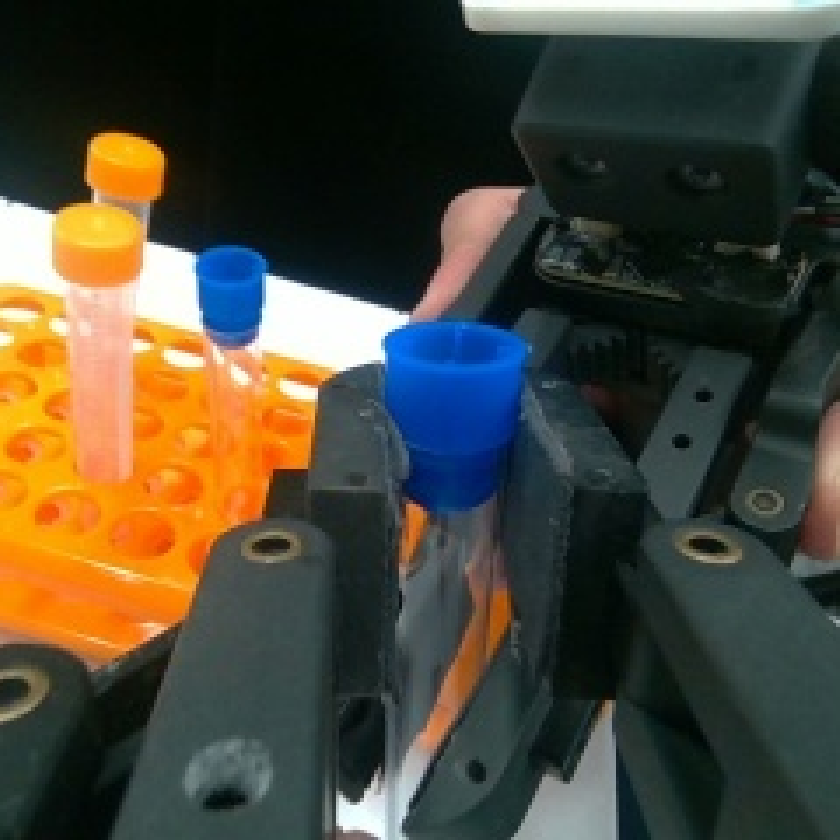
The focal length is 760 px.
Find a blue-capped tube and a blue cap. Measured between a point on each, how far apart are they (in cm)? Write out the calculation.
Blue-capped tube: at (232, 267), depth ≈ 17.5 cm
Blue cap: at (453, 400), depth ≈ 9.5 cm
Gap across the image ≈ 5.3 cm
Depth gap = 17.5 − 9.5 = 8.0 cm
Straight-line distance = √(gap across the image² + depth gap²) = √(5.3² + 8.0²) = 9.6 cm
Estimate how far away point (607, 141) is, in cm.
11.4
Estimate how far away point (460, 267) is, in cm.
16.8
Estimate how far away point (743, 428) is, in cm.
12.5
